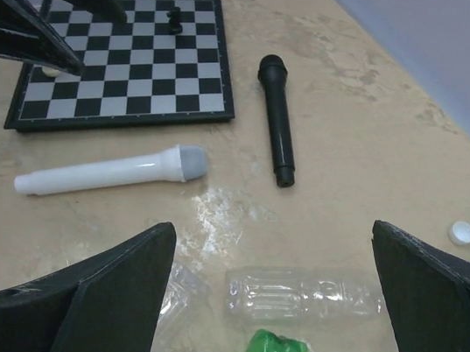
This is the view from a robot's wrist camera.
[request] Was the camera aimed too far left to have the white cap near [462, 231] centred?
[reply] Yes.
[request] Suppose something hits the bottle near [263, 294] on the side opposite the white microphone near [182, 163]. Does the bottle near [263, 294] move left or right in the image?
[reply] Left.
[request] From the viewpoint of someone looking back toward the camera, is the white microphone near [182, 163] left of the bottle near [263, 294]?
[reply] No.
